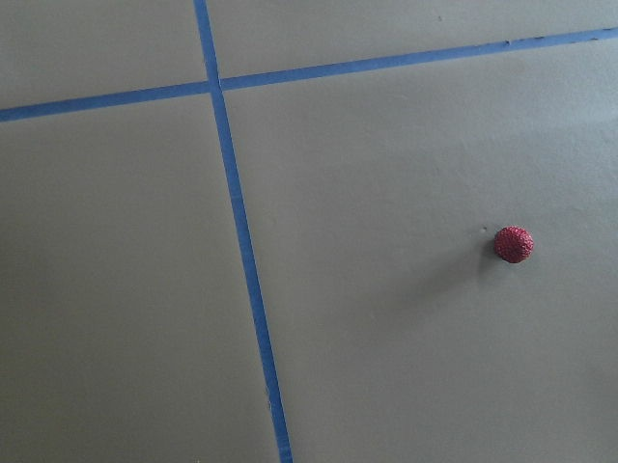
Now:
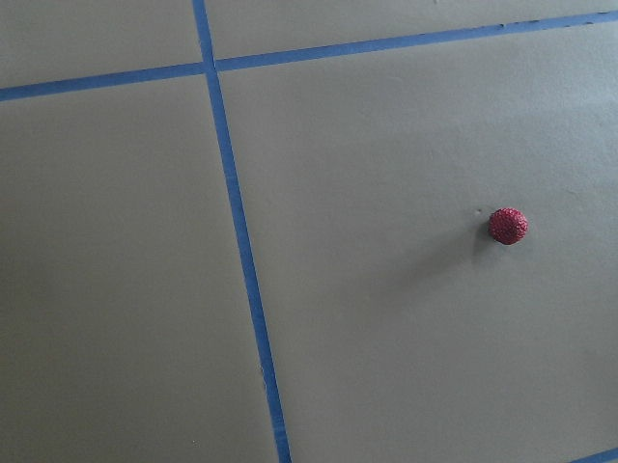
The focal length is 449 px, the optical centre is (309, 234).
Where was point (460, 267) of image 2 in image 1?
[465, 285]
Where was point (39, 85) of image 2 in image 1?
[44, 105]
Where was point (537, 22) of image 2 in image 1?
[542, 39]
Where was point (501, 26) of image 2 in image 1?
[506, 43]
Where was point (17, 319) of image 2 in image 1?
[23, 340]
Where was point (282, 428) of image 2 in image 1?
[287, 448]
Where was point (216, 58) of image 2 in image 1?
[221, 77]
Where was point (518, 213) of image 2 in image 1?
[523, 232]
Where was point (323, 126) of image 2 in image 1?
[328, 145]
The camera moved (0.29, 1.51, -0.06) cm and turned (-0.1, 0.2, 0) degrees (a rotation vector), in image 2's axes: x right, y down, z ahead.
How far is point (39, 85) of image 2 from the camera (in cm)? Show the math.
In image 1: (44, 105)
Lens distortion: small
Corrected for the turn = (44, 105) rotated by (0.1, -0.2, 0) degrees = (42, 104)
Shift in y = 104 − 85 = 19 px
Pixels from centre = 104 − 234 = -130 px
Depth = (focal length × move down − pixels from centre × move ahead) / shift = (449 × 1.51 − (-130) × (-0.06)) / 19 = (677.99 − 7.8) / 19 = 670.19 / 19 = 35.3 cm
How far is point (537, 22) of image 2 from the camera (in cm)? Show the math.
In image 1: (542, 39)
Lens distortion: small
Corrected for the turn = (542, 39) rotated by (0.1, -0.2, 0) degrees = (540, 38)
Shift in y = 38 − 22 = 16 px
Pixels from centre = 38 − 234 = -196 px
Depth = (focal length × move down − pixels from centre × move ahead) / shift = (449 × 1.51 − (-196) × (-0.06)) / 16 = (677.99 − 11.76) / 16 = 666.23 / 16 = 41.6 cm
